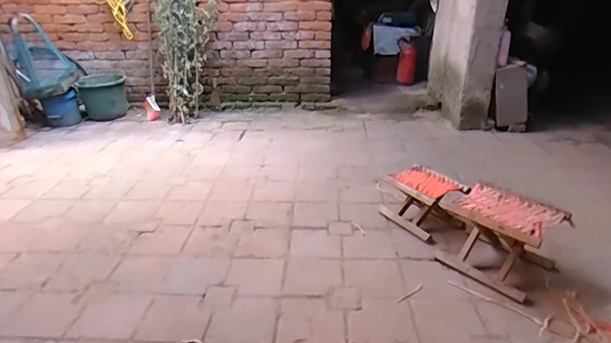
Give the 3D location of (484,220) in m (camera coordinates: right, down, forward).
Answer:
(0.578, 0.158, 1.327)

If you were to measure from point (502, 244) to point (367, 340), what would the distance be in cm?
69.5

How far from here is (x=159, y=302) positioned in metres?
1.326

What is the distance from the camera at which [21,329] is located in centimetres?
122.9

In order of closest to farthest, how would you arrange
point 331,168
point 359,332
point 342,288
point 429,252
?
point 359,332 < point 342,288 < point 429,252 < point 331,168

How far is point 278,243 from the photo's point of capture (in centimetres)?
161.3

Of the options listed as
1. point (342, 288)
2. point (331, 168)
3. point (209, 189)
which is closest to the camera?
point (342, 288)

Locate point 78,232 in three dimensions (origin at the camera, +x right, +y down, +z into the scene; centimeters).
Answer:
(-96.1, 25.6, 173.8)

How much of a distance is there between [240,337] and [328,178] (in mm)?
1143

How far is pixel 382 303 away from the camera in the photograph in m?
1.309

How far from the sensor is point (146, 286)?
139.5 centimetres

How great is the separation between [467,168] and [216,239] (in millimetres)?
1469

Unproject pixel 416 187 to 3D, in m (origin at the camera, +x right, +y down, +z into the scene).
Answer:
(0.444, 0.064, 1.643)

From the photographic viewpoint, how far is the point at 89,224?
5.886 ft

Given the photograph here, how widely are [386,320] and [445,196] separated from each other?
602 mm

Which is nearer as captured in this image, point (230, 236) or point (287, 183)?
point (230, 236)

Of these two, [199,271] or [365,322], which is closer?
[365,322]

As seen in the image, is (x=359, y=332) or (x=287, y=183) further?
(x=287, y=183)

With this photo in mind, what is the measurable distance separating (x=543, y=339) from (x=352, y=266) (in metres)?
0.612

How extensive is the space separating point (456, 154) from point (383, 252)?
118.6cm

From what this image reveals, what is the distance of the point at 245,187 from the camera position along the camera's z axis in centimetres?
204.0

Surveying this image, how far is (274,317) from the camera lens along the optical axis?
1241mm

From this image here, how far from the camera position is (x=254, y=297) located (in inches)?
52.69
